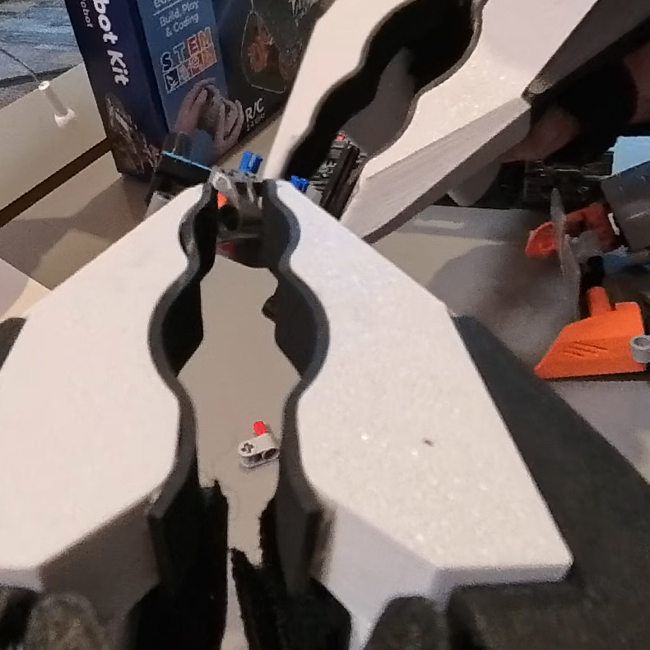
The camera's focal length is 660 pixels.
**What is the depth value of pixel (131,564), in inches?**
2.8

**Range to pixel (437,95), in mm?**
173

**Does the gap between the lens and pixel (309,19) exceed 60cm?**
No.

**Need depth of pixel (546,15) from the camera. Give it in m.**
0.171

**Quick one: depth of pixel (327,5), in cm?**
19.3

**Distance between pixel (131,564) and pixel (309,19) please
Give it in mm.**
484

